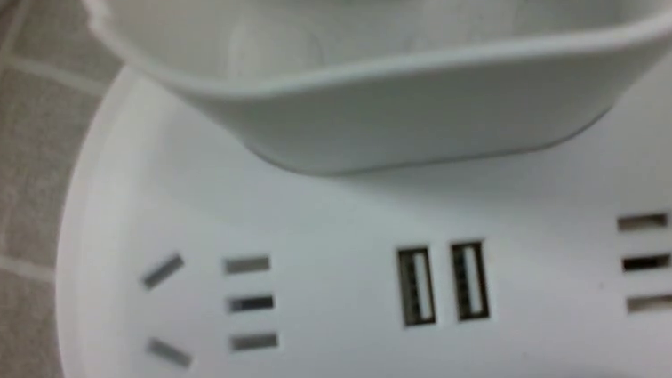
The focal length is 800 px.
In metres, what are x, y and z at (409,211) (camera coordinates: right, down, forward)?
(0.012, 0.004, 0.128)

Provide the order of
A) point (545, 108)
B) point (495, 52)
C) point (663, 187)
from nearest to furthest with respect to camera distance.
1. point (495, 52)
2. point (545, 108)
3. point (663, 187)

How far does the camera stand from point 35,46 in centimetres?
16.8

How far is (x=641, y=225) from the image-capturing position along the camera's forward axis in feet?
0.405

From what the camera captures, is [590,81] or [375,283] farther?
[375,283]

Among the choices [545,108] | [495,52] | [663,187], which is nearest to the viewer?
[495,52]

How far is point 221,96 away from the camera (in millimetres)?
79

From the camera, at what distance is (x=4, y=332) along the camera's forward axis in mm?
163

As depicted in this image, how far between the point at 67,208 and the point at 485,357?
75 mm

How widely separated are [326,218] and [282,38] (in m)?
0.032

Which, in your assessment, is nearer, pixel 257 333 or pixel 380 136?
pixel 380 136

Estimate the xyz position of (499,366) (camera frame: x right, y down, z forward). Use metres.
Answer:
(0.025, 0.028, 0.124)

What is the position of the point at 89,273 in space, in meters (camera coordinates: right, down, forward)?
(-0.041, 0.014, 0.136)

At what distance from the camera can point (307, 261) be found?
0.129 meters

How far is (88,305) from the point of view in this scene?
136 mm

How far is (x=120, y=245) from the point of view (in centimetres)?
13.4

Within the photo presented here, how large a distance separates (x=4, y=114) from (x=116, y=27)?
9.5 cm

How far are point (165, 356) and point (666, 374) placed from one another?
0.079 meters

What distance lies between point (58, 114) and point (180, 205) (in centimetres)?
4.8

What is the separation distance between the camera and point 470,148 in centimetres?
11.8

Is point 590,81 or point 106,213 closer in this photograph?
point 590,81

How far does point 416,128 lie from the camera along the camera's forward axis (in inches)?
3.91

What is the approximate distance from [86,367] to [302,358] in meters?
0.037
